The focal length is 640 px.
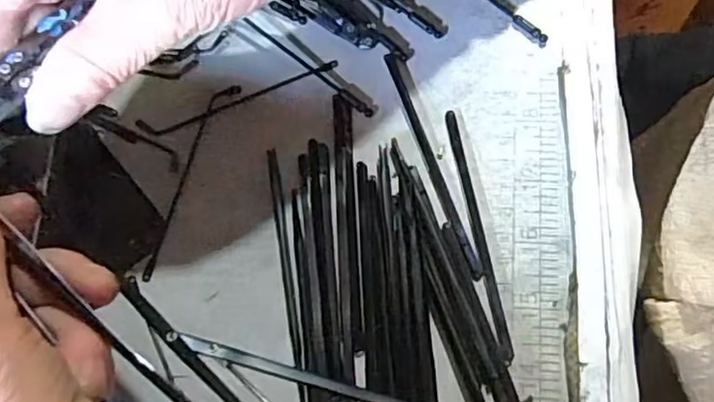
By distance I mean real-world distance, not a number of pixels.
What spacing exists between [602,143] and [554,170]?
0.070 ft

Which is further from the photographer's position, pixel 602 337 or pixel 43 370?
pixel 602 337

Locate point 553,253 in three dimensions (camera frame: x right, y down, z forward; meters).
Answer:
(0.076, 0.020, 0.242)

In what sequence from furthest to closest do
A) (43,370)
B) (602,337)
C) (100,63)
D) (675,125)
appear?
(675,125), (602,337), (100,63), (43,370)

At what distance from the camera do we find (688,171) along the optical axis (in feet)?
0.783

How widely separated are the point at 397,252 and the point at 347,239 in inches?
0.81

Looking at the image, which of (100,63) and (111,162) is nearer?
(100,63)

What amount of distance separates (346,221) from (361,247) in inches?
0.47

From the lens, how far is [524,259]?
24.3cm

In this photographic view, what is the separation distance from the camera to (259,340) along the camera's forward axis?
0.807 feet

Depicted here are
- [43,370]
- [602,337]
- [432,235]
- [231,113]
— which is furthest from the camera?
[231,113]

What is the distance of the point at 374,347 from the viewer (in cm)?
23.8

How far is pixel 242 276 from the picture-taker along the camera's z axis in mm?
256

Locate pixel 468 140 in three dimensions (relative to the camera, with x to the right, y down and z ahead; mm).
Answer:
(46, -25, 259)

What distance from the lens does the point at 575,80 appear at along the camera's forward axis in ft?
0.846

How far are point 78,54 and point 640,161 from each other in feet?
0.982

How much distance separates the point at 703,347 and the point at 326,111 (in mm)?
170

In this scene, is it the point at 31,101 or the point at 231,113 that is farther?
the point at 231,113

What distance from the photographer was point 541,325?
235mm

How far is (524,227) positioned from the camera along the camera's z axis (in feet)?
0.808

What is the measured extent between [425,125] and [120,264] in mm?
133

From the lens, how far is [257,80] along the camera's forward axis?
277mm

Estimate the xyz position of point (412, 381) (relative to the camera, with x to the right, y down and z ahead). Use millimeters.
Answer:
(20, 65, 230)
